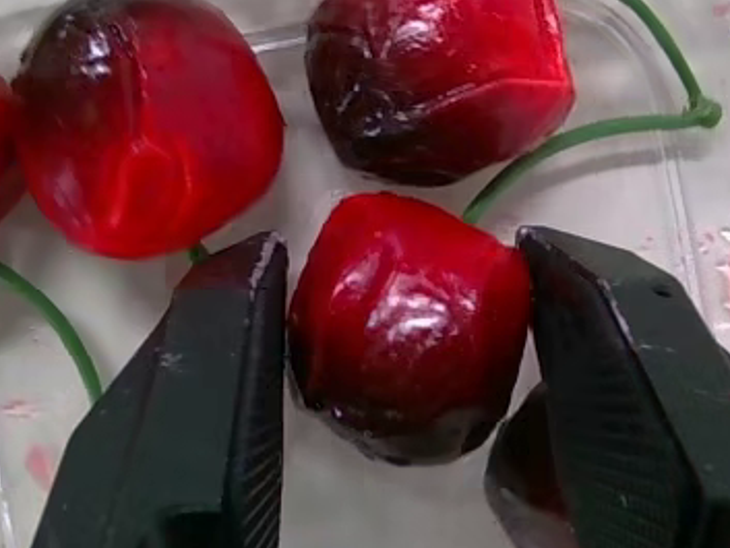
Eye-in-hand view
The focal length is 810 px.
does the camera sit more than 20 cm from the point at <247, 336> no
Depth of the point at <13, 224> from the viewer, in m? 0.109 m
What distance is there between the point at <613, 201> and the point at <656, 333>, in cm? 4.4 cm
